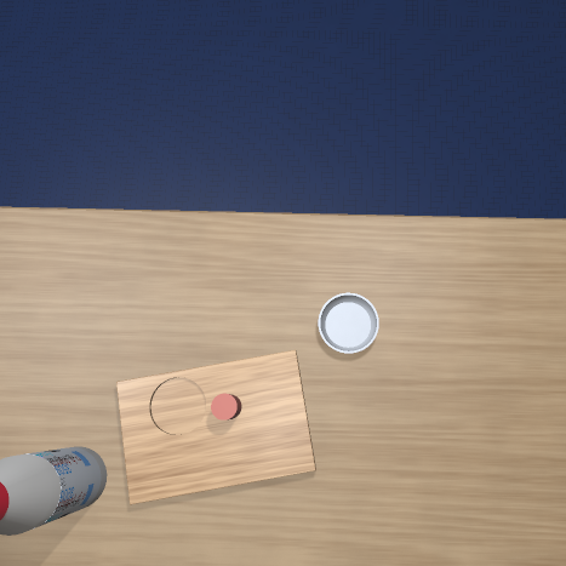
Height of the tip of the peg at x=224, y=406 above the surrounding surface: 1.1 inches
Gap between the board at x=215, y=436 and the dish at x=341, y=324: 1.0 inches
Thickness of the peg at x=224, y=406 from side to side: 0.8 inches
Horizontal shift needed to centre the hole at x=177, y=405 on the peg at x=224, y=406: 1.7 inches
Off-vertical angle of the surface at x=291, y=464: 90 degrees
